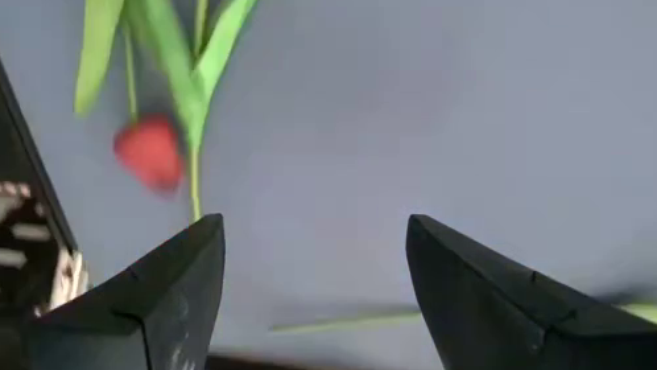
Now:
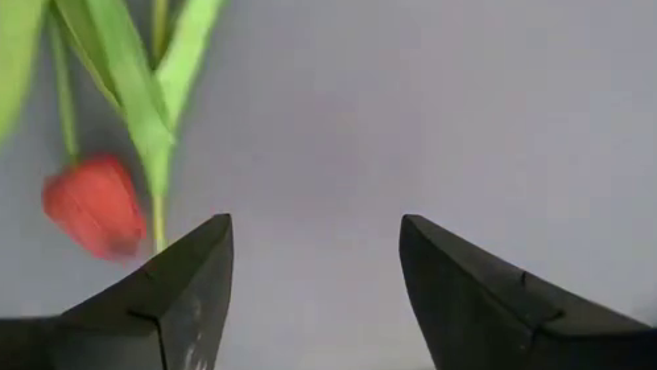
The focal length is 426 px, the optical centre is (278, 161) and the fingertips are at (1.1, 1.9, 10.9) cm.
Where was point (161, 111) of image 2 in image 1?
[199, 90]
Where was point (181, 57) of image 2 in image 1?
[215, 53]
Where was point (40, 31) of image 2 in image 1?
[116, 33]
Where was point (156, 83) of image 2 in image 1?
[196, 73]
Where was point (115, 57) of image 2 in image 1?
[167, 53]
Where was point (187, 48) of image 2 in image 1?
[220, 47]
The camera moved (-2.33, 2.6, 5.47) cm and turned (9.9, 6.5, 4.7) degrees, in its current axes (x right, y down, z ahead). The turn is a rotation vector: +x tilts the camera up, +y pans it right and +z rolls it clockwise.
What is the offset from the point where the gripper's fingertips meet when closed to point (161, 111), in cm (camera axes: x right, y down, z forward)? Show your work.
Same point in image 1: (199, 90)
Lens distortion: small
Without the rotation = (199, 90) rotated by (-9.9, -6.5, -4.7) degrees = (146, 172)
Parallax in y = 172 - 111 = 61 px
Pixels from centre = 172 - 161 = 11 px
Depth = (focal length * move down - pixels from centre * move ahead) / parallax = (426 * 2.6 - 11 * 5.47) / 61 = (1107.6 - 60.17) / 61 = 1047.43 / 61 = 17.2 cm
Right of the camera = (x - centre x) * depth / focal length = (161 - 278) * 17.2 / 426 = -4.7 cm
Down from the camera = (y - centre y) * depth / focal length = (111 - 161) * 17.2 / 426 = -2.0 cm
From the fingertips = (right, down, depth) - fingertips = (-4.7, -2.0, 17.2) - (1.1, 1.9, 10.9) = (-5.8, -3.9, 6.3) cm
Between the fingers? no
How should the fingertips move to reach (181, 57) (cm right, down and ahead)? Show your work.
Same point in image 1: (215, 53)
Lens distortion: small
Without the rotation = (215, 53) rotated by (-9.9, -6.5, -4.7) degrees = (161, 135)
Parallax in y = 135 - 57 = 78 px
Pixels from centre = 135 - 161 = -26 px
Depth = (focal length * move down - pixels from centre * move ahead) / parallax = (426 * 2.6 - (-26) * 5.47) / 78 = (1107.6 - (-142.22)) / 78 = 1249.82 / 78 = 16.0 cm
Right of the camera = (x - centre x) * depth / focal length = (181 - 278) * 16.0 / 426 = -3.6 cm
Down from the camera = (y - centre y) * depth / focal length = (57 - 161) * 16.0 / 426 = -3.9 cm
From the fingertips = (right, down, depth) - fingertips = (-3.6, -3.9, 16.0) - (1.1, 1.9, 10.9) = (-4.7, -5.8, 5.1) cm
Between the fingers? no
